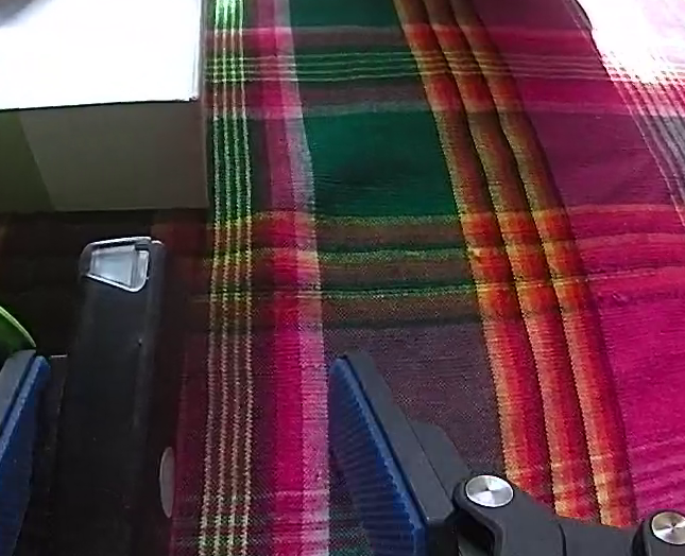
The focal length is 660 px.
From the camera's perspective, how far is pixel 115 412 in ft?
0.323

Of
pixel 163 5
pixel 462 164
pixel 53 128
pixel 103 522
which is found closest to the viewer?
pixel 103 522

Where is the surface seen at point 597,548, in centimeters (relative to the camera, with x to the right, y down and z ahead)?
(3.6, 3.7, 8.0)

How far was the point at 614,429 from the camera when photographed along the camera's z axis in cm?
13.5

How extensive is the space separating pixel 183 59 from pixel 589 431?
0.147 m

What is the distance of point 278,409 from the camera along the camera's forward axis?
130 millimetres

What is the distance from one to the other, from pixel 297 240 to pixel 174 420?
55 mm

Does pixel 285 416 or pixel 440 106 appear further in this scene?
pixel 440 106

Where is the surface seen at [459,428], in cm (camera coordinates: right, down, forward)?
(2.5, 3.1, 13.2)

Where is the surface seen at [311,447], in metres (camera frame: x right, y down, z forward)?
(-0.005, 0.033, 0.127)

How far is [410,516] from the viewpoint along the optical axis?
3.17 inches

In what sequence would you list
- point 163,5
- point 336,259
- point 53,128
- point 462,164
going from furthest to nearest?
point 163,5 → point 462,164 → point 336,259 → point 53,128

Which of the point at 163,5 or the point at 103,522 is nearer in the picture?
the point at 103,522

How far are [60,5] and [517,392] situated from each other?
181mm

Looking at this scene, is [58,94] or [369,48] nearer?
[58,94]

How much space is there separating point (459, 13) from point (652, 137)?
77mm

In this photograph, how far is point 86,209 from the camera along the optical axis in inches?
5.75

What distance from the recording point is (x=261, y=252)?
0.148 m

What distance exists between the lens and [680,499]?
0.128 m

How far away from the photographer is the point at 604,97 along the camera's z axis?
19.4 centimetres

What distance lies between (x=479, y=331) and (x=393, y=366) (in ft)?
0.071

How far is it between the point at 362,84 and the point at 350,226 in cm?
5.1

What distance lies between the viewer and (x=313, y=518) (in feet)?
0.391
